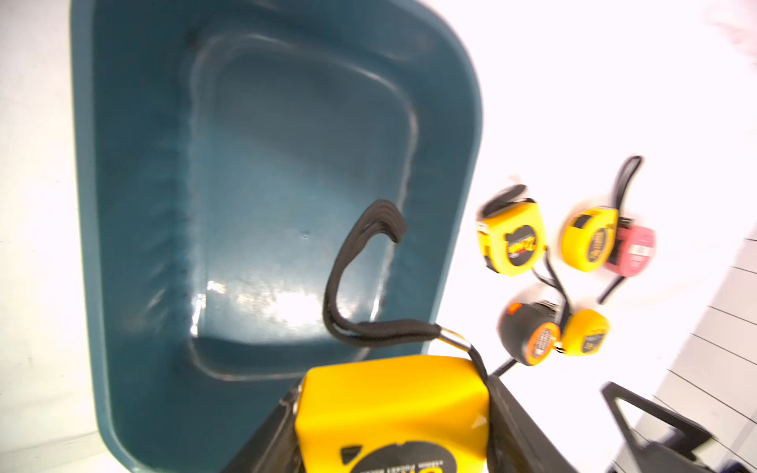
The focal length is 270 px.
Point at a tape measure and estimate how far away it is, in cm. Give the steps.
Pixel: (508, 219)
Edges: (497, 194), (523, 272)
Apparent size = √((523 − 497)² + (272 − 194)²) = 82 px
True size ≈ 7.0 cm
Depth = focal length × true size / apparent size = 270 × 7.0 / 82 = 23.0 cm
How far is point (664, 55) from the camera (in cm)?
26.0
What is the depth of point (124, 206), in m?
0.11
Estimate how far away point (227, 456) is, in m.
0.16
